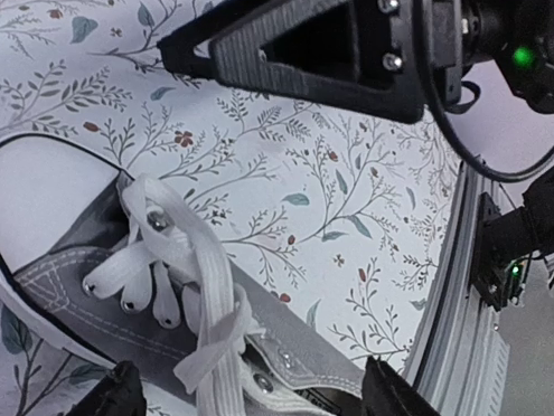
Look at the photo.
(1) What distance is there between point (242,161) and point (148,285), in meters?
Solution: 0.149 m
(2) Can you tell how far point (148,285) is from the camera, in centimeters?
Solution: 13.2 cm
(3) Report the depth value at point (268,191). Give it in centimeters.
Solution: 26.7 cm
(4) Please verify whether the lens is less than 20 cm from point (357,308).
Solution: no
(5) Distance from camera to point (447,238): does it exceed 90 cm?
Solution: no
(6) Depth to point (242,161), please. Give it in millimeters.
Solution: 266 mm
